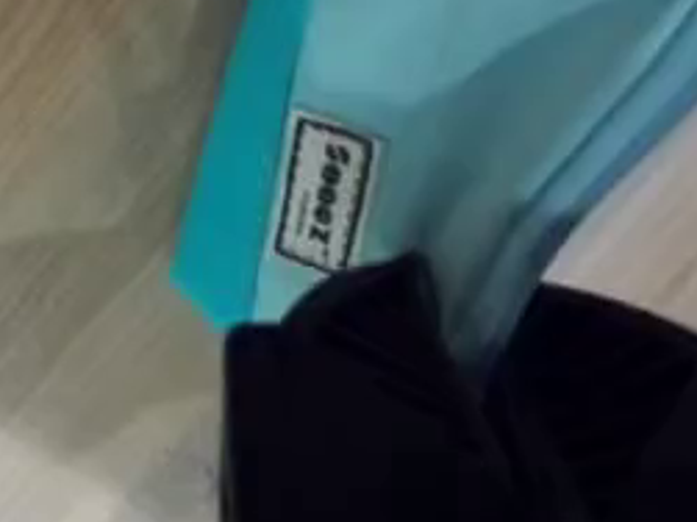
From the lens, the little sewn label seen at (329, 198) is about 8.3 inches away.
The depth of point (273, 340) is 6.4 inches.
Looking through the camera, point (109, 515) is about 11.0 inches away.
Seen from the camera, point (551, 165) lies at a depth of 7.0 inches.
Point (528, 273) has a depth from the camera of 7.1 inches.
In the comparison between point (659, 209) and point (284, 337), the closer to the camera is point (284, 337).
